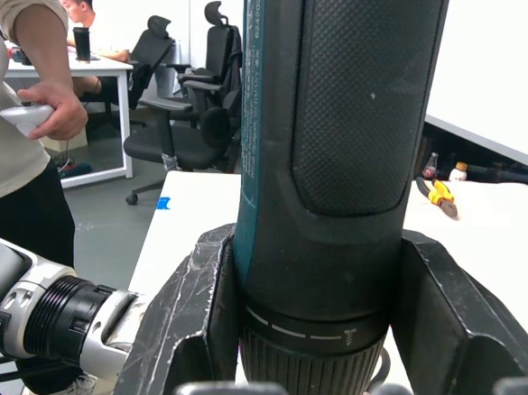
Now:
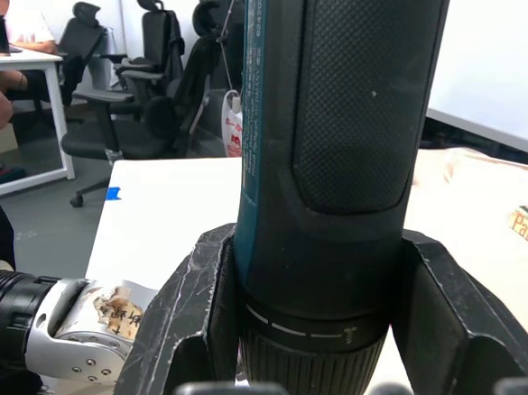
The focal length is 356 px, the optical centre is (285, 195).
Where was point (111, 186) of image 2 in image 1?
[162, 195]
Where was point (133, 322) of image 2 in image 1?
hidden
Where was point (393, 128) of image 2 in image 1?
on the gripper
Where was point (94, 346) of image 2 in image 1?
hidden
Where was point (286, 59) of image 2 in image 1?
on the gripper
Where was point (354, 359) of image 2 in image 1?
on the gripper
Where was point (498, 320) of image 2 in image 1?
on the gripper
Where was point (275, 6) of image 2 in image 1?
on the gripper
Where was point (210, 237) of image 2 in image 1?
on the gripper
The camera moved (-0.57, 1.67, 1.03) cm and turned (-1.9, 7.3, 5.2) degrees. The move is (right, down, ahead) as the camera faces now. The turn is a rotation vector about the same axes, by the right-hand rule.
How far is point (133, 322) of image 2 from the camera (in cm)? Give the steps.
Match in image 1: hidden, so can't triangulate
Depth ≈ 20.9 cm
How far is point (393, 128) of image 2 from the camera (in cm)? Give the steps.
Match in image 1: it moves with the camera, so can't triangulate
Depth ≈ 6.2 cm
